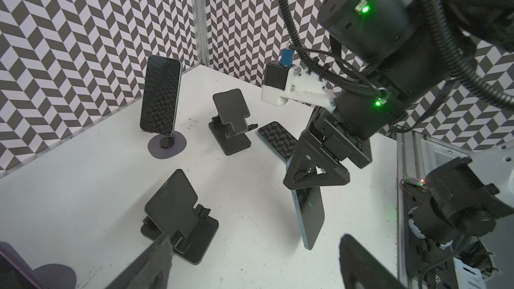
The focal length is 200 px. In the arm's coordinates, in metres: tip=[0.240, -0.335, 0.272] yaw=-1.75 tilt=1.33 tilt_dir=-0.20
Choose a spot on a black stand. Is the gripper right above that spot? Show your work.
Black stand: at (179, 222)
Where the gripper would land: below the image
Error right in the image ≈ -0.091 m
Error up in the image ≈ 0.102 m
Image right, in the arm's axes = (cos(yaw), sin(yaw)) = (cos(-1.75), sin(-1.75)) = (-0.178, -0.984)
Image up, in the arm's axes = (-sin(yaw), cos(yaw)) = (0.984, -0.178)
Move = error right * image right + error up * image up = -0.091 * (-0.178, -0.984) + 0.102 * (0.984, -0.178) = (0.117, 0.071) m
Target = tip + move = (0.240, -0.335) + (0.117, 0.071) = (0.357, -0.264) m
Length of the move = sqrt(0.117^2 + 0.071^2) = 0.137 m
Lined up (within 0.02 m)? 0.137 >= 0.02, so no
